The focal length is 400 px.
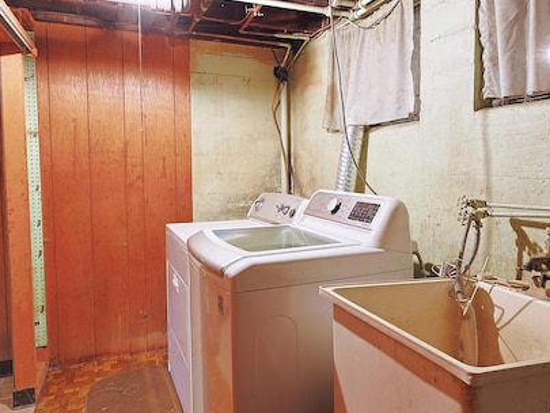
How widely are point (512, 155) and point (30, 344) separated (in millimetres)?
2720

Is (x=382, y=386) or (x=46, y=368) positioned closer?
(x=382, y=386)

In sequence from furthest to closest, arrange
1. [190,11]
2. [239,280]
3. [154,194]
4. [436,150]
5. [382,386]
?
1. [154,194]
2. [190,11]
3. [436,150]
4. [239,280]
5. [382,386]

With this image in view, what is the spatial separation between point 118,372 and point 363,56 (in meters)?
2.55

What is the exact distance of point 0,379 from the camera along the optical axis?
2.83 metres

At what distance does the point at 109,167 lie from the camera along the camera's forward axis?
2.85m

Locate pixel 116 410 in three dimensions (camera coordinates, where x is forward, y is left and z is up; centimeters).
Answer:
(237, 88, -115)

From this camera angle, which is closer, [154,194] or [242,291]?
[242,291]

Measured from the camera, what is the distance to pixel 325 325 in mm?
1368

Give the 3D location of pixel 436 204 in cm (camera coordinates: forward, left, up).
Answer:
(170, -71, 1)

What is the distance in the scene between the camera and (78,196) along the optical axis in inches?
111

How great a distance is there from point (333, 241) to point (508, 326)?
0.68m

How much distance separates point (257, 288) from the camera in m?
1.26

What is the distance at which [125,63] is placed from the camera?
2.82 meters

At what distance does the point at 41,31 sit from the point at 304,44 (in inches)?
68.3

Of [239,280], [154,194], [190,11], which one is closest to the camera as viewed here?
[239,280]

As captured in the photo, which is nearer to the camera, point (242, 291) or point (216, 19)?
point (242, 291)

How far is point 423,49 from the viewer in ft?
5.63

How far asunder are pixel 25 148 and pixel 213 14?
4.73ft

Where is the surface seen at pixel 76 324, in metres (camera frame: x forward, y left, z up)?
(2.89, 1.35, -0.80)

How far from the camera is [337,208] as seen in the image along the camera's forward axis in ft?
5.84

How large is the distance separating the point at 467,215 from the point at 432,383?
0.75 m

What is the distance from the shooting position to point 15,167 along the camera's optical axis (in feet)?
7.84
